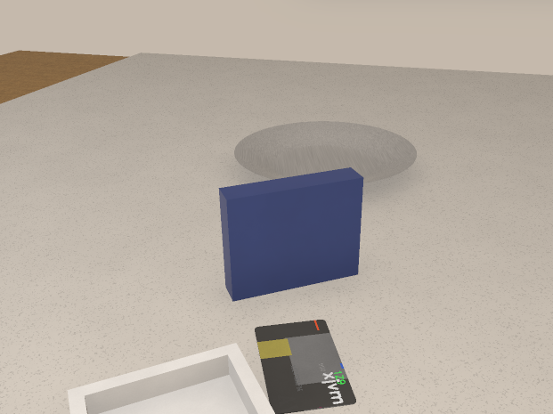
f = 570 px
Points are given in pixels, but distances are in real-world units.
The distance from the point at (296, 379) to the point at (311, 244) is 0.12 m.
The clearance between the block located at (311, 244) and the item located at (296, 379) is 0.04 m.
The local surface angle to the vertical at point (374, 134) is 65 degrees.
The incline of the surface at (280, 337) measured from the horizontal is 0 degrees.
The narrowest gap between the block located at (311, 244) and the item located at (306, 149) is 0.11 m.
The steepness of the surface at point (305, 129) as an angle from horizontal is 25 degrees.
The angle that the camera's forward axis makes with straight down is 64 degrees.
